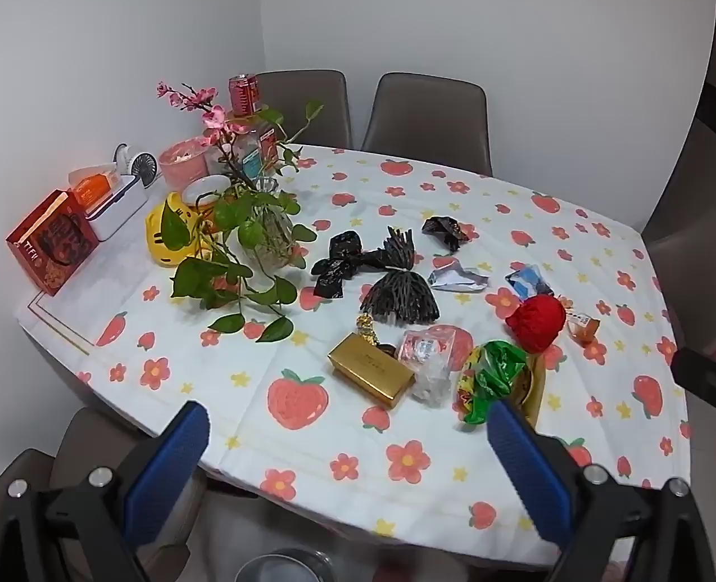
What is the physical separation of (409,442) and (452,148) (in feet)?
3.421

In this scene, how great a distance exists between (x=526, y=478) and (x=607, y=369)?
19.89 inches

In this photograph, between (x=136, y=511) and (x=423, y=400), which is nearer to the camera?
(x=136, y=511)

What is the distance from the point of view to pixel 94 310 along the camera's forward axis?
1.684ft

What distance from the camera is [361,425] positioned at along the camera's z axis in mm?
397

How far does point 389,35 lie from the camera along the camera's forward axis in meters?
0.986

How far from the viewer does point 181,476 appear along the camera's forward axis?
86 mm

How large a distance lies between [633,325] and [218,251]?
72.6 centimetres

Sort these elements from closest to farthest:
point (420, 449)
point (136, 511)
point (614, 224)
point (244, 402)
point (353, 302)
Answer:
point (136, 511), point (420, 449), point (244, 402), point (353, 302), point (614, 224)

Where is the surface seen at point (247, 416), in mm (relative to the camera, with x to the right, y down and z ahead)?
(-140, 159, 401)

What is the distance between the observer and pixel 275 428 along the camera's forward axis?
393 mm

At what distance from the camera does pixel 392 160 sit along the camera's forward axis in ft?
2.716

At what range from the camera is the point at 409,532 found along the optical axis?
31.0 centimetres

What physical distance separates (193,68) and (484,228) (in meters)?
0.991

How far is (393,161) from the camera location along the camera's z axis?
828 millimetres

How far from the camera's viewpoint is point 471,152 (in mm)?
1114

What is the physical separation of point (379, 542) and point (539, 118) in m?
1.329

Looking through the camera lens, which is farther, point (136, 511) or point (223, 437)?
point (223, 437)

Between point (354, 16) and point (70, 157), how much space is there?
102.8cm

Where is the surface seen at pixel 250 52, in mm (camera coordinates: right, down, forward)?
(-407, -943, 1067)

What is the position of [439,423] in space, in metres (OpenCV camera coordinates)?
(0.103, 0.163, 0.398)

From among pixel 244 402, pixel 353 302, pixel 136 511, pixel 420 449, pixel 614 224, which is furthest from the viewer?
pixel 614 224

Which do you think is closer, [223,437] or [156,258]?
[223,437]
